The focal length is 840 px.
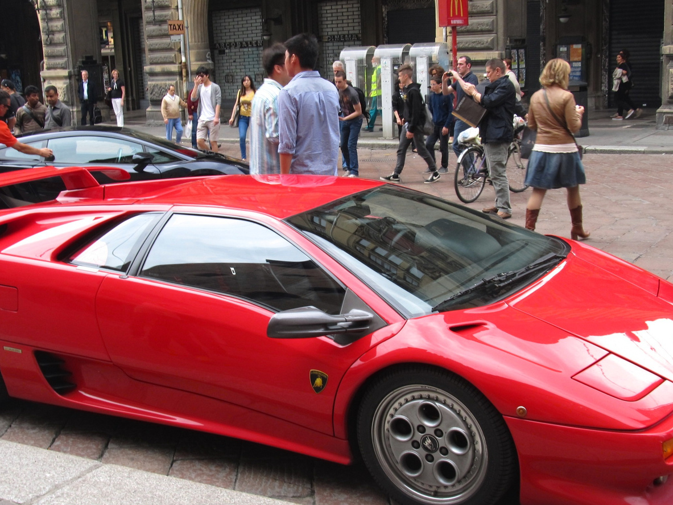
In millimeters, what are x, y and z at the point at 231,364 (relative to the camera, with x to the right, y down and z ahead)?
(-431, 459, 3438)

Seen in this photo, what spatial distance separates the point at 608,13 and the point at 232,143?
9.66 m

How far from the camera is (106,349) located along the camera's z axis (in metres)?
3.76

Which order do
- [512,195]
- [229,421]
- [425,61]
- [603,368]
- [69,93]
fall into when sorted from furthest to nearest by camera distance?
1. [69,93]
2. [425,61]
3. [512,195]
4. [229,421]
5. [603,368]

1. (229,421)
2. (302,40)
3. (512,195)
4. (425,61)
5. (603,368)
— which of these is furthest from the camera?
(425,61)

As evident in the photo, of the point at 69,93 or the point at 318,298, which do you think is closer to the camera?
the point at 318,298

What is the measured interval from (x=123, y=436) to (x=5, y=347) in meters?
0.73

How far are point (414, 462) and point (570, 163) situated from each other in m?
4.72

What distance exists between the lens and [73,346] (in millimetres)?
3851

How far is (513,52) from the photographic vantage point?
57.1 ft

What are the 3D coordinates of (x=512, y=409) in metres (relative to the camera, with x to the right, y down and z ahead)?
(0.60, 0.54, 2.89)

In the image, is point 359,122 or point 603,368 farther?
point 359,122

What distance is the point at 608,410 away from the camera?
2805mm

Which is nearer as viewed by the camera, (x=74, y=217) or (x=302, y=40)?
(x=74, y=217)

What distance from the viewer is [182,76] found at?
2160 cm

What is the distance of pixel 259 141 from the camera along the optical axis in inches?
230

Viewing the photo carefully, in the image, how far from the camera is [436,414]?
3060mm

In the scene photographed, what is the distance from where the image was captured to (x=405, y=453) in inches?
124

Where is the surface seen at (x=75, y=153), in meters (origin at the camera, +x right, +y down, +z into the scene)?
(-2.78, -1.05, 8.83)

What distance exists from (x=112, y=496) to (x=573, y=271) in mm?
2204

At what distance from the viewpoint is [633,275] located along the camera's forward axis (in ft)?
13.2

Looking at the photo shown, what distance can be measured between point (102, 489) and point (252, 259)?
43.3 inches

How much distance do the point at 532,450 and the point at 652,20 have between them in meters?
19.4
